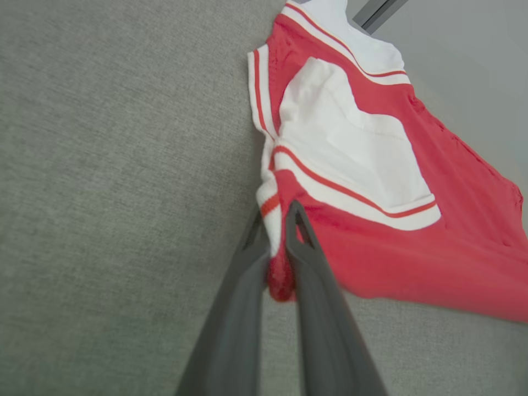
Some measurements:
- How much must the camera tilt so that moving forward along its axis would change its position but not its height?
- 60 degrees
